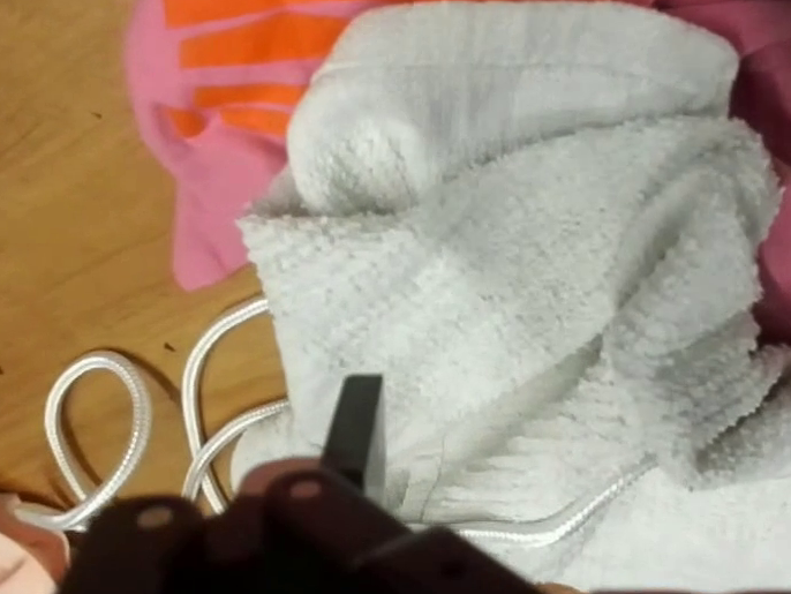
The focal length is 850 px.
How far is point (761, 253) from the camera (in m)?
0.211
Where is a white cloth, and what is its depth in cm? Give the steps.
Location: (504, 228)
Endpoints: (262, 282), (754, 300)
Size in pixels = √((754 − 262)² + (300 − 282)²) = 492 px
True size ≈ 11.6 cm
Depth = focal length × true size ÷ size in pixels = 850 × 11.6 ÷ 492 = 20.0 cm
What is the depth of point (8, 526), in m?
0.396
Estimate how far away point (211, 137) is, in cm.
23.4
